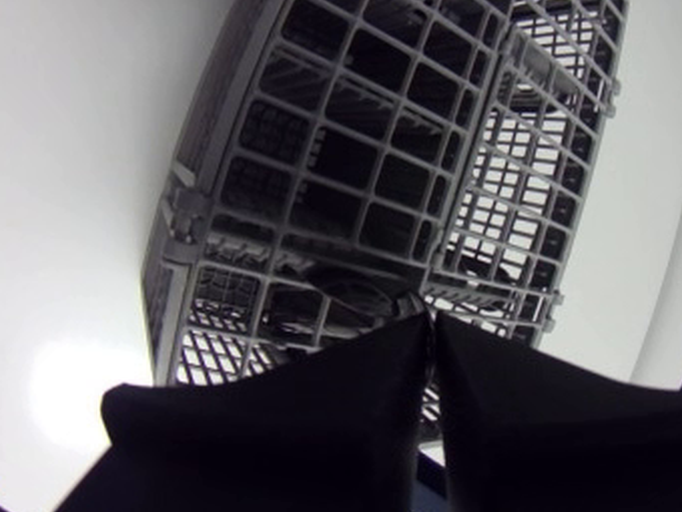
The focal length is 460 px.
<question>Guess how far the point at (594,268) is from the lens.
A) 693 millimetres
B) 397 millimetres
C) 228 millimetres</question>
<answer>B</answer>
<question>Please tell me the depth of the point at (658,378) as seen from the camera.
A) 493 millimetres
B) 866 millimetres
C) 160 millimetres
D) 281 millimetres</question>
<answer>A</answer>
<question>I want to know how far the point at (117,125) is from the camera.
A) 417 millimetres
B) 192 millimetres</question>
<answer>B</answer>
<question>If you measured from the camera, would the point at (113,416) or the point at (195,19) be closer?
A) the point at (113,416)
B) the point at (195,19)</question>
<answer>A</answer>
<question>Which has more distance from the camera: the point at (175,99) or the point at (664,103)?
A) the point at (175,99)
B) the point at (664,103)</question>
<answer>B</answer>
